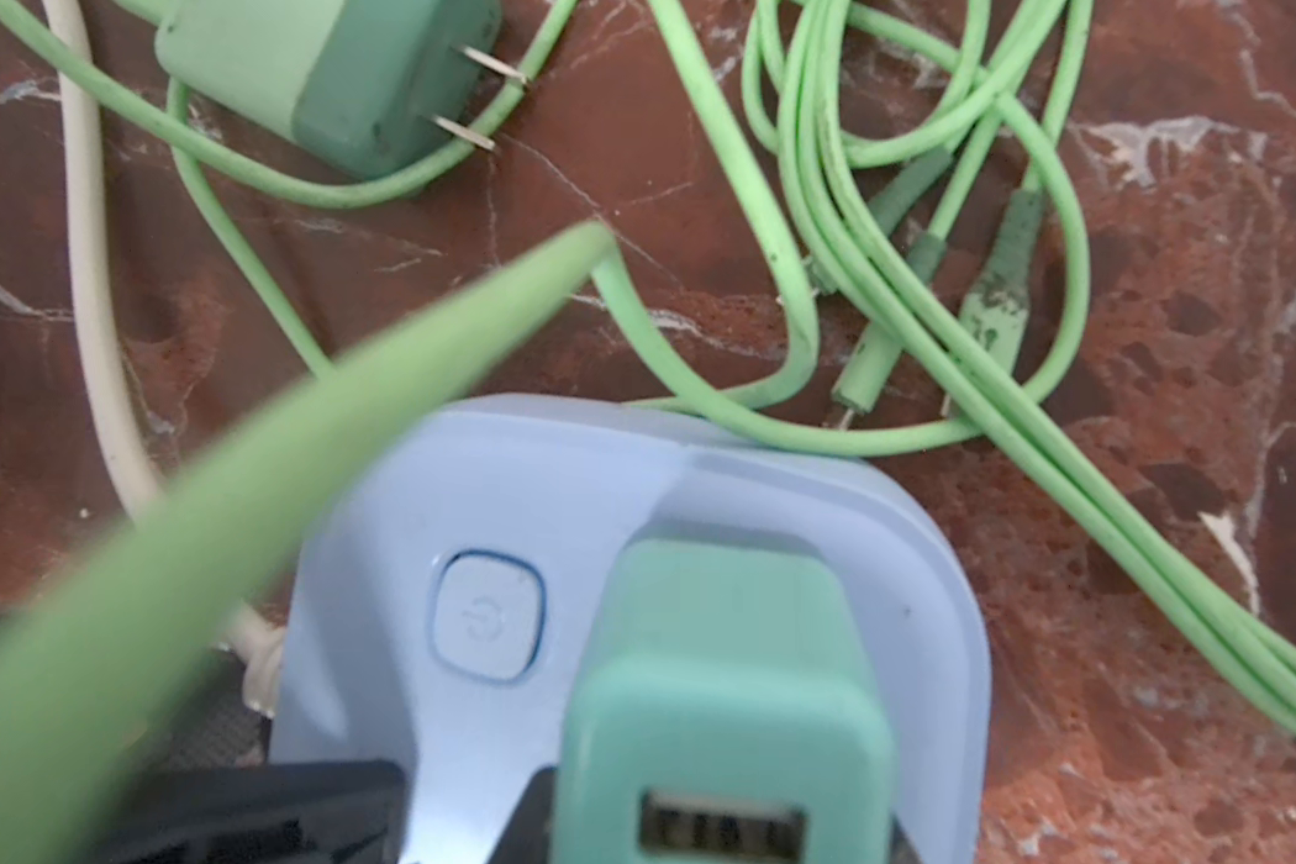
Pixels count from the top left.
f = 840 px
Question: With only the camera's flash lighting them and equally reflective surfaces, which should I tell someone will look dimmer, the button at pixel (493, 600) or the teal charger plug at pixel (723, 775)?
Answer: the button

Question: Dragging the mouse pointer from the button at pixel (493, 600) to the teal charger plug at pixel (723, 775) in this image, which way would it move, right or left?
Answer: right

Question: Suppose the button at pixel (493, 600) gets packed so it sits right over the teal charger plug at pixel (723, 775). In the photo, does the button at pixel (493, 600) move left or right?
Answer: right

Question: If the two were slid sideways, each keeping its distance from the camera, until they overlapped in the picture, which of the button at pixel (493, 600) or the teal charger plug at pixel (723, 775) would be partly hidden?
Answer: the button

